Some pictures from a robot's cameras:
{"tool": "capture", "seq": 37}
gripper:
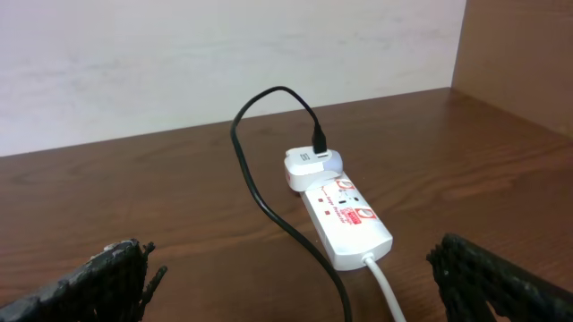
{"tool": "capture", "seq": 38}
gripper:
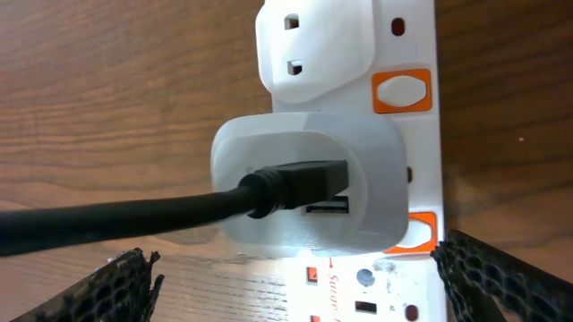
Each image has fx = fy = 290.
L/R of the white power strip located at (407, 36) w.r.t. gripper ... right
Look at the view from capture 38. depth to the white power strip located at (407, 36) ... 10.5 centimetres
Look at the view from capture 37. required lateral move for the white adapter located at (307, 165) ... right
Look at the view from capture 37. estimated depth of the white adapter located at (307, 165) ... 34.1 centimetres
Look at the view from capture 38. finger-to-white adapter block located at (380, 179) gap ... 4.2 centimetres
